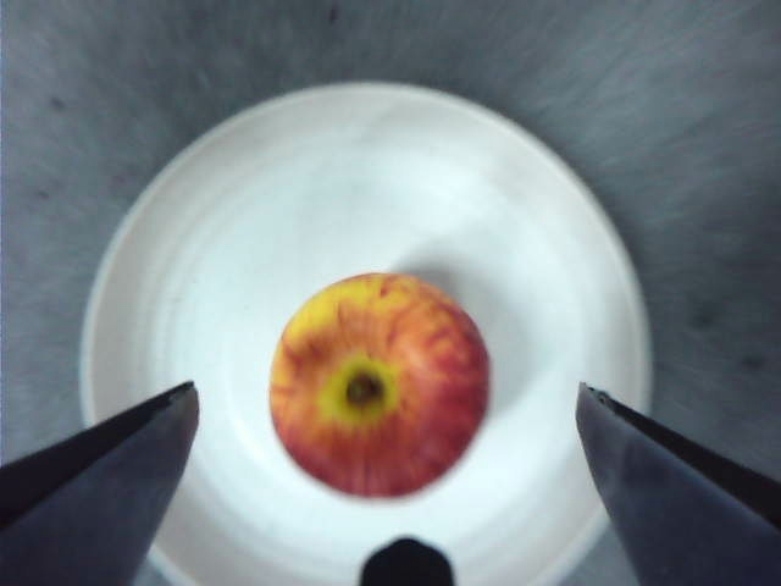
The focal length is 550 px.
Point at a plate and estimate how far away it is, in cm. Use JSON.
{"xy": [367, 184], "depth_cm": 22.2}
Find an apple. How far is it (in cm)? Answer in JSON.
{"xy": [377, 383], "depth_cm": 15.4}
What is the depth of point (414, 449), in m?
0.152
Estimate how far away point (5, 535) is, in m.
0.070
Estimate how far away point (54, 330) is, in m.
0.229
